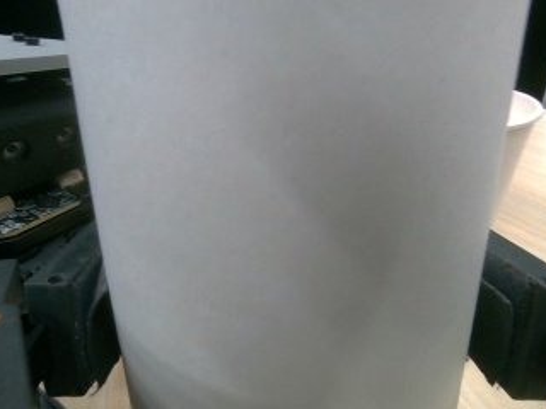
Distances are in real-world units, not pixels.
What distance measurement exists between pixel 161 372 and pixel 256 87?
4.9 centimetres

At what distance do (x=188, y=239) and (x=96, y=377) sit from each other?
4.1 centimetres

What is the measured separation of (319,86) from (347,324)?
0.033 metres

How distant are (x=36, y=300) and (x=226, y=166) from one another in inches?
1.82

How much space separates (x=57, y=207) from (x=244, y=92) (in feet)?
0.379

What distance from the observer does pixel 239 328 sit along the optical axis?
54 millimetres

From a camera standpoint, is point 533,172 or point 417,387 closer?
point 417,387

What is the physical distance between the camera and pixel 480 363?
0.264ft

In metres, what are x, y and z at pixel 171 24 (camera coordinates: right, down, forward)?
(-0.011, -0.020, 0.041)

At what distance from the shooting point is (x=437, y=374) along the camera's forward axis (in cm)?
6.5

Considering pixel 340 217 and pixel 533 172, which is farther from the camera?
pixel 533 172

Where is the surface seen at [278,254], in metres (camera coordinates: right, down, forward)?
(0.001, 0.007, 0.049)

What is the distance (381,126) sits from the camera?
0.045 meters

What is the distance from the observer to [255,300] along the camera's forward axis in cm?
5.2

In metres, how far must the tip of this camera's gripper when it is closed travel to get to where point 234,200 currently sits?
0.066

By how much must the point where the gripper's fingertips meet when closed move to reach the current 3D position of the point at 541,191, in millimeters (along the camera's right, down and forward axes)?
(241, -18, 239)

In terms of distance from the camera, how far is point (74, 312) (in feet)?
0.208

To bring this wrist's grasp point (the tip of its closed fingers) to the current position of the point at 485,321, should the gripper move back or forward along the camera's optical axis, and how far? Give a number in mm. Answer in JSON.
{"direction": "back", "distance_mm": 35}

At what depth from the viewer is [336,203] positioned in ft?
0.156

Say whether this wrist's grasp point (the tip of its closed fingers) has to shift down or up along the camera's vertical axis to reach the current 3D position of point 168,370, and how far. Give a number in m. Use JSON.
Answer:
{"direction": "down", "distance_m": 0.021}

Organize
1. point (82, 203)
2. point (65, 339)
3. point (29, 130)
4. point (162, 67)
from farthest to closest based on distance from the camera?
point (82, 203) → point (29, 130) → point (65, 339) → point (162, 67)

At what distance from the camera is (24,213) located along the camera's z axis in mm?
123

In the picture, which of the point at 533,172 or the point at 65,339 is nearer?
the point at 65,339

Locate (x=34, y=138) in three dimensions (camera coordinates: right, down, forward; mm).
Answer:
(-80, -22, 119)

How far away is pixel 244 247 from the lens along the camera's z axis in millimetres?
49

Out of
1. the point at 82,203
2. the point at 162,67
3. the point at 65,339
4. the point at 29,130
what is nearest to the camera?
the point at 162,67

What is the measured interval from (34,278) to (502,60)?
81mm
